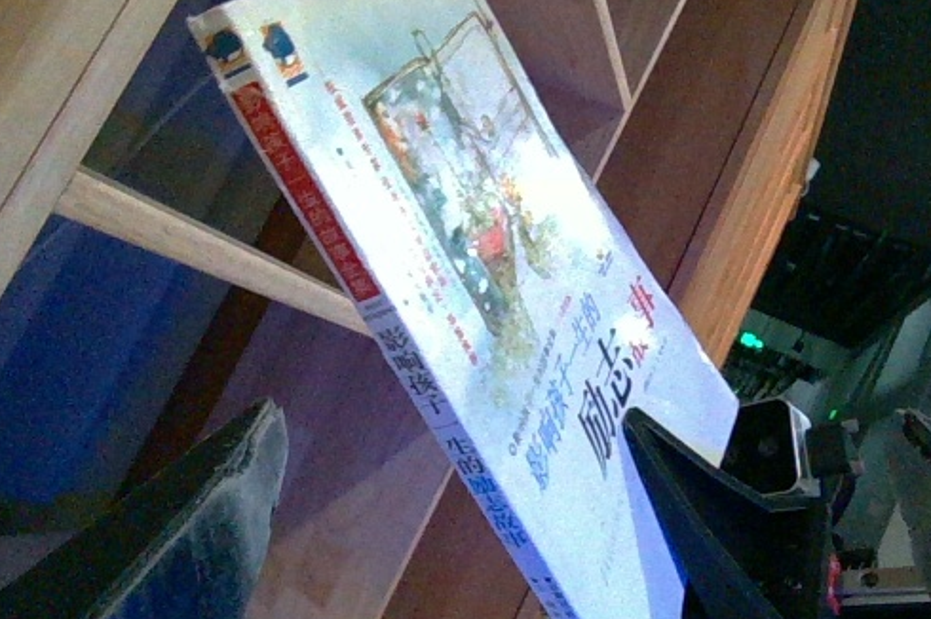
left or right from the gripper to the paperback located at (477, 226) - left
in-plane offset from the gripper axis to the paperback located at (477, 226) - 2.0cm to the left / 3.4cm down
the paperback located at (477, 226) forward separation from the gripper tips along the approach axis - 13.1cm
